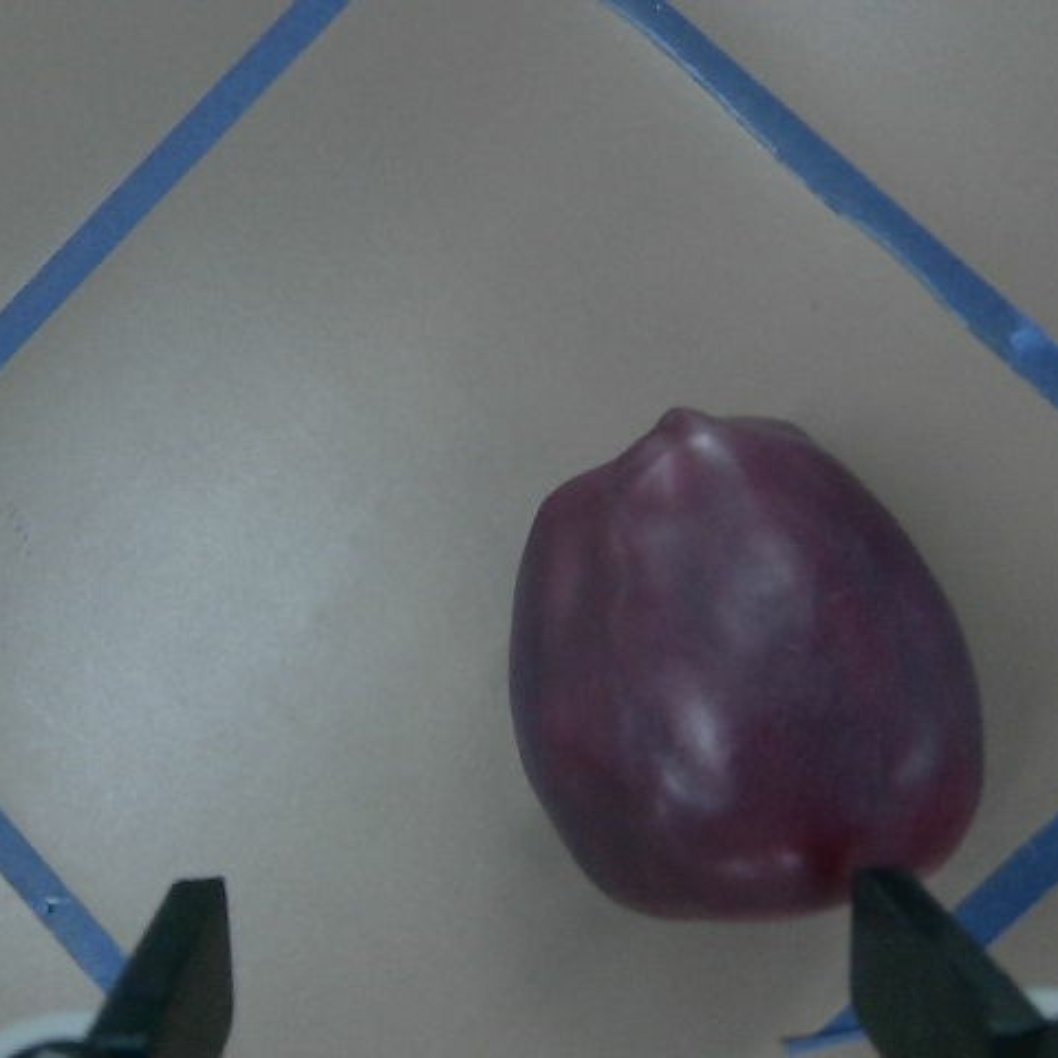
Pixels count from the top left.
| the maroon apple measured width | 81 millimetres |
